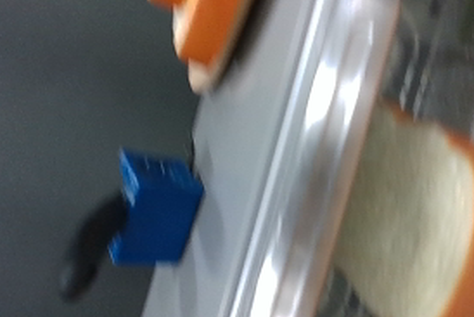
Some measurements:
Width-wise, the handle located at (87,250) comes in at 1.5 centimetres.
